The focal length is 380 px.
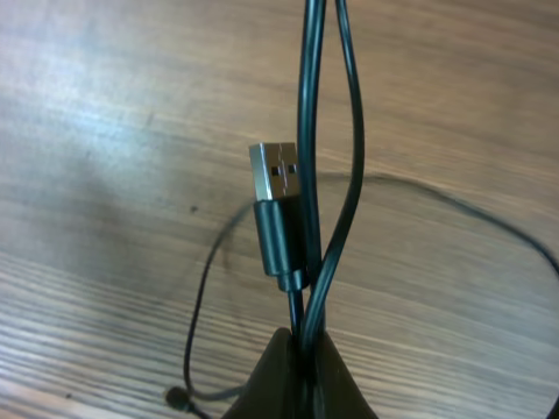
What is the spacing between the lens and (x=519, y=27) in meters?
0.29

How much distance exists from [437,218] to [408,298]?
6.6 centimetres

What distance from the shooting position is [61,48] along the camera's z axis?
31.1 centimetres

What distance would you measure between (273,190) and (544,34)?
319 mm

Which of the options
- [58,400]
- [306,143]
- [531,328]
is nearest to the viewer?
[306,143]

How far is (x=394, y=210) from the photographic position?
28.7 cm

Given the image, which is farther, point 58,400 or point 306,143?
point 58,400

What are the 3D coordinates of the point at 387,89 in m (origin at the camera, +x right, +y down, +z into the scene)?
(0.085, -0.095, 0.292)

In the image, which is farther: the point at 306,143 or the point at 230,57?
the point at 230,57

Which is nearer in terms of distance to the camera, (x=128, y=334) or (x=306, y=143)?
(x=306, y=143)

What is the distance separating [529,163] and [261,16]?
0.791ft

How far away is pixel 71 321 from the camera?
0.30 m

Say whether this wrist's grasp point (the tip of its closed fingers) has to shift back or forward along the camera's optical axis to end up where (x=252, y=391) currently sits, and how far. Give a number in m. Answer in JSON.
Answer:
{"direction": "back", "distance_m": 0.032}

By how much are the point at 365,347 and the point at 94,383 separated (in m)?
0.21

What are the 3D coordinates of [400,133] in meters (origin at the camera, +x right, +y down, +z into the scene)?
(0.095, -0.060, 0.290)

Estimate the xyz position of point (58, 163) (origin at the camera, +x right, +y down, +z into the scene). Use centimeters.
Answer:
(-17.3, -3.6, 30.7)

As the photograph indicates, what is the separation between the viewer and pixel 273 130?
29.7 cm

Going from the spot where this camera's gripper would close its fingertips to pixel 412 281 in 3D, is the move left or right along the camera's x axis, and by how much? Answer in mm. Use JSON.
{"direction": "right", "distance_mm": 97}

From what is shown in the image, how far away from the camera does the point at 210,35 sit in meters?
0.30

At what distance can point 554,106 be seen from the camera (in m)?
0.28

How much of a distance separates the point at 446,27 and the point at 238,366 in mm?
312

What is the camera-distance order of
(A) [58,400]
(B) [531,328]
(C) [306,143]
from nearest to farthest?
(C) [306,143]
(B) [531,328]
(A) [58,400]

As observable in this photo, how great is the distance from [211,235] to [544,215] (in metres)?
0.26

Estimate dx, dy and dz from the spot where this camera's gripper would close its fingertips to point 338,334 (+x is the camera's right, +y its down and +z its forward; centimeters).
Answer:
(4.0, 6.1, 19.1)

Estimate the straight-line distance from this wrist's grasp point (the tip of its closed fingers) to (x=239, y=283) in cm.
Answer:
20.3

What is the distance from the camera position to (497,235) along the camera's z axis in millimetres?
281

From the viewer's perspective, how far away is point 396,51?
0.960ft
